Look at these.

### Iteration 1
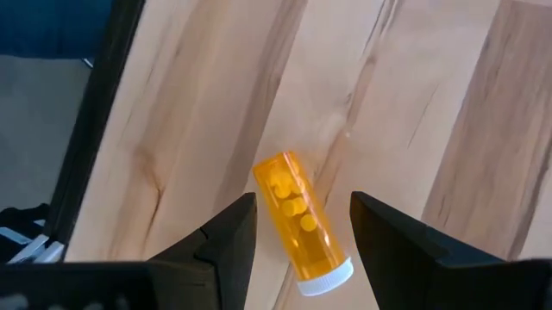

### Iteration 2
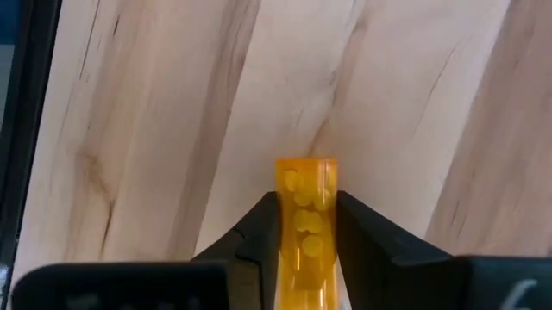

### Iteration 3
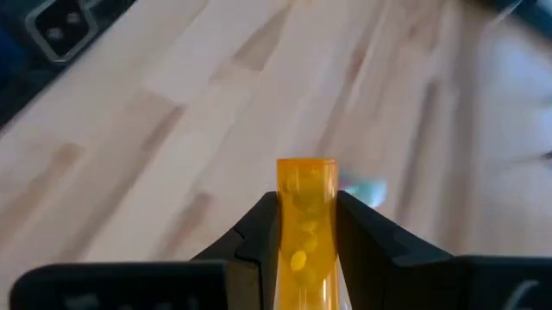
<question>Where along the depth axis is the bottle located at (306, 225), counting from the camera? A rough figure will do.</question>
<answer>95 mm.</answer>
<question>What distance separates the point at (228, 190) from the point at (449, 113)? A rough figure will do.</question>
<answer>285 mm.</answer>
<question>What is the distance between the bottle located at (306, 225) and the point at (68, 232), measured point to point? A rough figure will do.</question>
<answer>182 mm.</answer>
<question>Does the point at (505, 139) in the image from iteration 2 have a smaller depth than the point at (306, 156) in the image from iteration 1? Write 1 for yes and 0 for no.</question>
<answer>1</answer>
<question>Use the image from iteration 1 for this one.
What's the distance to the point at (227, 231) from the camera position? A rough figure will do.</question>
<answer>72 mm.</answer>
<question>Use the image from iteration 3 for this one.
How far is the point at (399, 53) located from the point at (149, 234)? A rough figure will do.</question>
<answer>338 mm.</answer>
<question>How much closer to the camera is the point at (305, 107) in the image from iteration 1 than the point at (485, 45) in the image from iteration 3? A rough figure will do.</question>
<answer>264 mm.</answer>
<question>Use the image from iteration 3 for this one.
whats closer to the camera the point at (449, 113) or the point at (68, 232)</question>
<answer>The point at (68, 232).</answer>
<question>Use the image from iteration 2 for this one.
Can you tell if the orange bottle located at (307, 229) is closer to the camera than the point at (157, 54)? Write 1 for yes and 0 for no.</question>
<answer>1</answer>
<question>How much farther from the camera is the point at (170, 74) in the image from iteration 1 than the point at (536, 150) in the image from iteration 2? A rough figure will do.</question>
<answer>63 mm.</answer>
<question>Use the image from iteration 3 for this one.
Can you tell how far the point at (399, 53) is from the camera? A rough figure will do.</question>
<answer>346 mm.</answer>
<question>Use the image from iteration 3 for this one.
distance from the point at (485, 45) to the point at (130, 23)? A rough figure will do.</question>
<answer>470 mm.</answer>
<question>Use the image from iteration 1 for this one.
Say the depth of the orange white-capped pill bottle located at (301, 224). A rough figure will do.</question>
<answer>123 mm.</answer>
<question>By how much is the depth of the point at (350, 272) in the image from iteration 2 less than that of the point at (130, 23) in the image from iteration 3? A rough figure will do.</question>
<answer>167 mm.</answer>
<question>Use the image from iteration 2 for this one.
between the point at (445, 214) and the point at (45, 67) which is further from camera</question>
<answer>The point at (45, 67).</answer>
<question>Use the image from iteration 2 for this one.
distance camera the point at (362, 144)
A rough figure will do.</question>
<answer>109 mm.</answer>
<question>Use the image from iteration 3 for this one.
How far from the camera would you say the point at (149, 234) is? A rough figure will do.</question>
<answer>203 mm.</answer>
